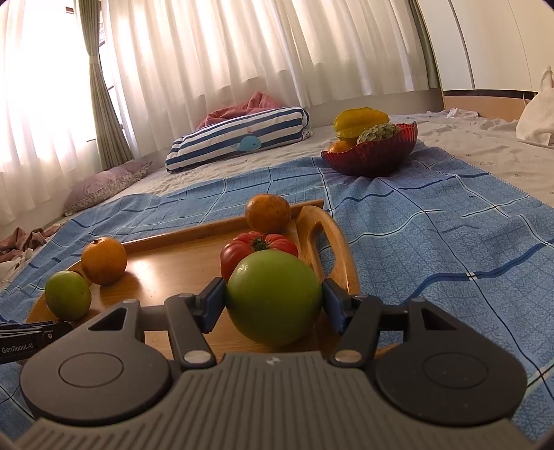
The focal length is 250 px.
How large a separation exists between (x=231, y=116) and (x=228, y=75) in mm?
407

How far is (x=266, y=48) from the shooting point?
140.2 cm

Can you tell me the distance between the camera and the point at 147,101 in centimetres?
156.0

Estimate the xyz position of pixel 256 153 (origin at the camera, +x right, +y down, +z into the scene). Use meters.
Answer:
(-0.076, -0.291, 1.102)

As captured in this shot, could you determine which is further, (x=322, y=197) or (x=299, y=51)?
(x=299, y=51)

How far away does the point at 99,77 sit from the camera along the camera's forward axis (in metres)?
1.365

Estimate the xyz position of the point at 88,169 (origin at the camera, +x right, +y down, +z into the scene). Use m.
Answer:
(-1.247, -0.344, 1.395)

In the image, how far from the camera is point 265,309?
0.119 metres

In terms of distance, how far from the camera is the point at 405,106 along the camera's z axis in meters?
1.429

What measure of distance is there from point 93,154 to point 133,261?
5.436ft

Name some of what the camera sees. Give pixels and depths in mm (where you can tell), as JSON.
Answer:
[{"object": "blue checked cloth", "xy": [432, 225], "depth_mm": 227}, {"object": "small orange", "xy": [268, 213], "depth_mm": 293}, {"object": "red bowl", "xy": [372, 155], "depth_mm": 433}, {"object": "ribbed red tomato", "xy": [260, 247]}, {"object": "green apple", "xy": [273, 297], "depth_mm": 119}, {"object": "yellow starfruit", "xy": [360, 119], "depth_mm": 493}]

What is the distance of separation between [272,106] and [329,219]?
54.26 inches

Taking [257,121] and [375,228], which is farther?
[257,121]

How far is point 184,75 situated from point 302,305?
1.815 meters

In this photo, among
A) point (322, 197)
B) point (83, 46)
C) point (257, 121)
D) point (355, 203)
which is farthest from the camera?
point (83, 46)

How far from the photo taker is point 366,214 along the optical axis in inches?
11.98

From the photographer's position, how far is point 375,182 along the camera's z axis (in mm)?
415

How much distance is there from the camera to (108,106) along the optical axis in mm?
1458
